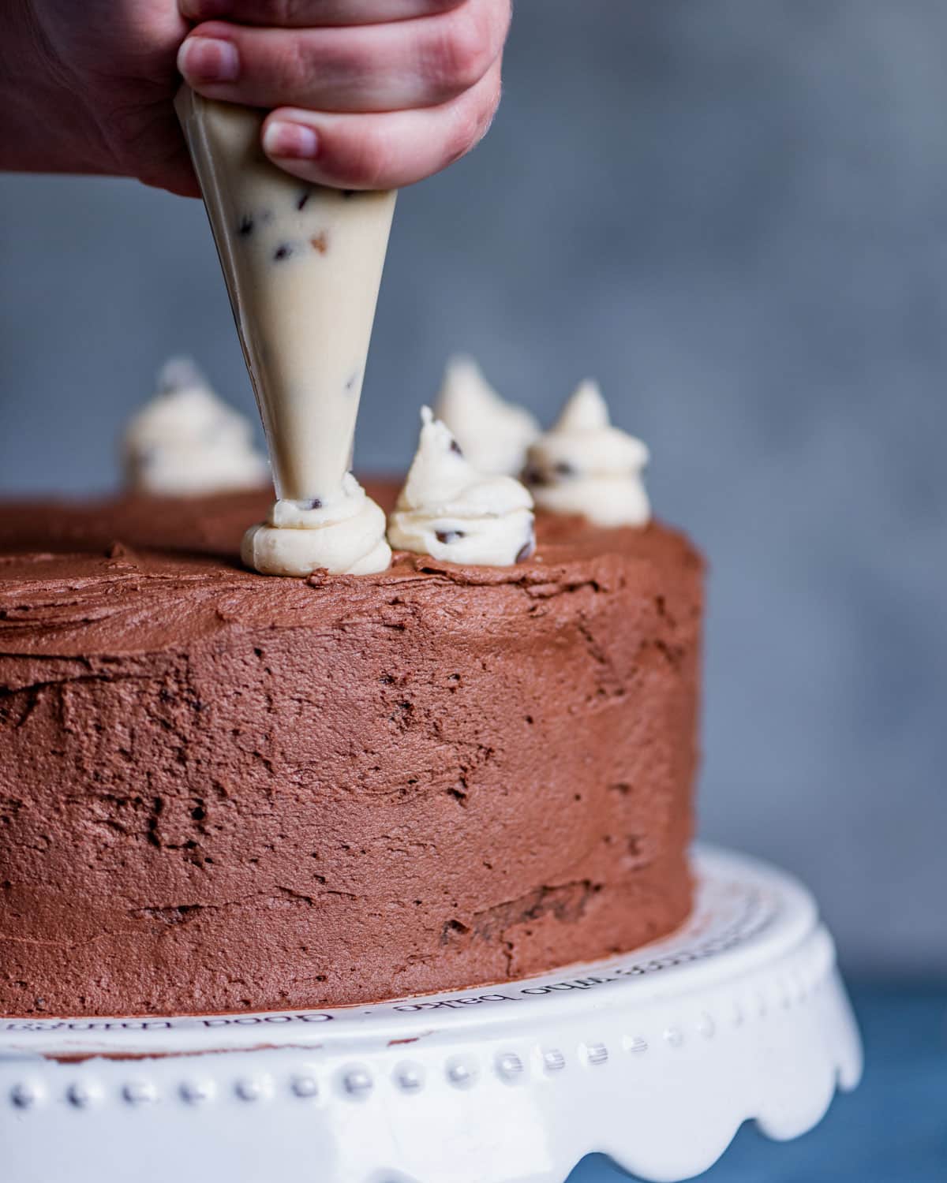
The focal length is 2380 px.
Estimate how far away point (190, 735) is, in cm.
48.9
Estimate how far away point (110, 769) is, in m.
0.489
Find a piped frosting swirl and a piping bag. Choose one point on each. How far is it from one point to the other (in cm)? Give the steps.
Piped frosting swirl: pixel (459, 506), depth ≈ 51.9 cm
Piping bag: pixel (296, 326), depth ≈ 47.7 cm
Difference across the image ≈ 4.7 cm
Depth difference = 51.9 - 47.7 = 4.2 cm
Total distance = √(difference across the image² + depth difference²) = √(4.7² + 4.2²) = 6.3 cm
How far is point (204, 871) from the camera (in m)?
0.494
